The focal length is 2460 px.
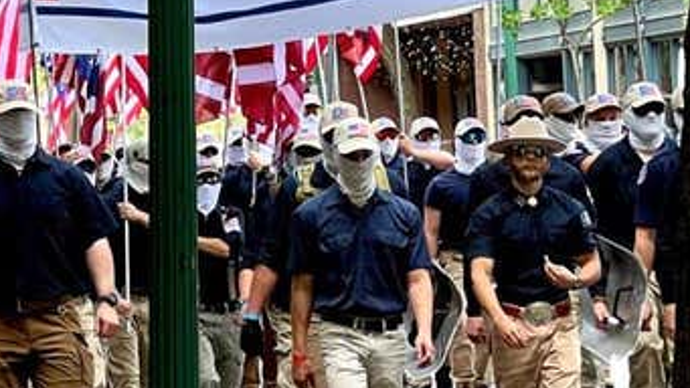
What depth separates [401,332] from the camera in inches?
444

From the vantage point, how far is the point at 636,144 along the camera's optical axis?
1394 cm

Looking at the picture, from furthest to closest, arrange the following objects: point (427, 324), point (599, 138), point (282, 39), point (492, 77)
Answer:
point (492, 77) → point (599, 138) → point (282, 39) → point (427, 324)

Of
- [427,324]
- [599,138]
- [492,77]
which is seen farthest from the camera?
[492,77]

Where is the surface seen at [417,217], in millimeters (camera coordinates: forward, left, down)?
(11455, -340, 109)

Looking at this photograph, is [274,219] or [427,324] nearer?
[427,324]

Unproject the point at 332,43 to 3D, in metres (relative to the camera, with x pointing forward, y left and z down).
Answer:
(18.36, 0.09, -1.13)

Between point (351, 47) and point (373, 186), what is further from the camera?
point (351, 47)

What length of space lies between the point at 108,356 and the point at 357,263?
4.24 meters

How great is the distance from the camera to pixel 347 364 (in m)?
11.0

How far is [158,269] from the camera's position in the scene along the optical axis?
8.72 m

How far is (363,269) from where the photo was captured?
11210 millimetres

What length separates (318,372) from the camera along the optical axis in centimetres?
1133

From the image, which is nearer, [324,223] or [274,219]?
[324,223]

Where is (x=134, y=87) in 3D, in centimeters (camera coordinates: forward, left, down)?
(1856, 158, -80)

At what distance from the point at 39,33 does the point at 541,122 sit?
9.05 feet

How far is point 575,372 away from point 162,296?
330cm

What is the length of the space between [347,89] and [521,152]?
1711 inches

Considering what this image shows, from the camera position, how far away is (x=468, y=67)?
52004 mm

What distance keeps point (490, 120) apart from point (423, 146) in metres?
31.0

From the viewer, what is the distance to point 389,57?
42828 mm

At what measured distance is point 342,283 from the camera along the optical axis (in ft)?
36.8

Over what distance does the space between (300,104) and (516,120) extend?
6.42m
